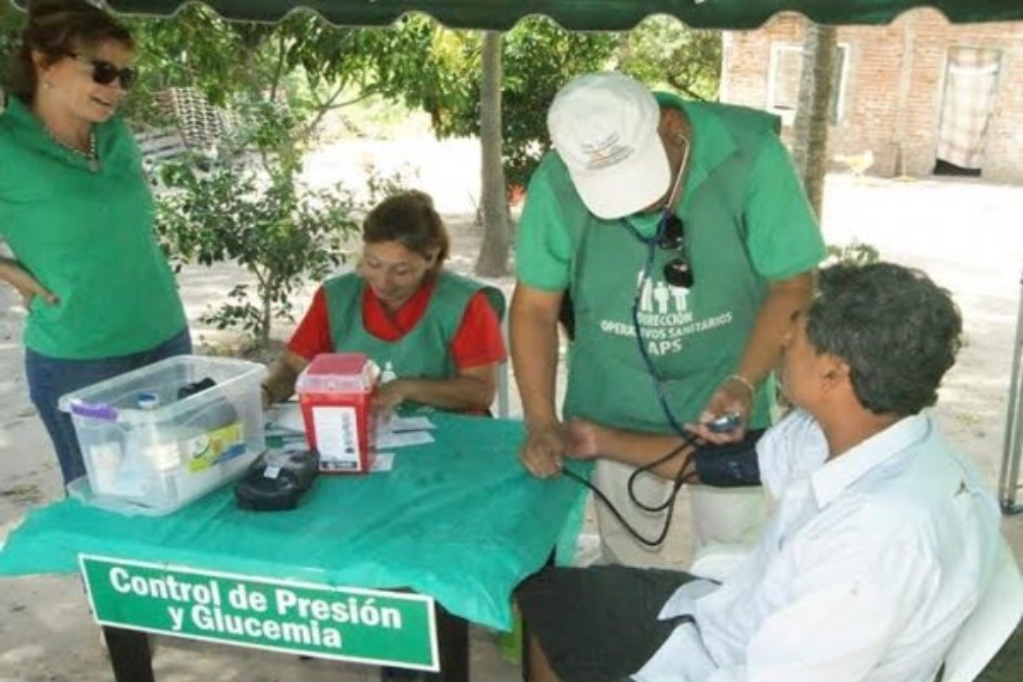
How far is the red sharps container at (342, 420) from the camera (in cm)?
206.6
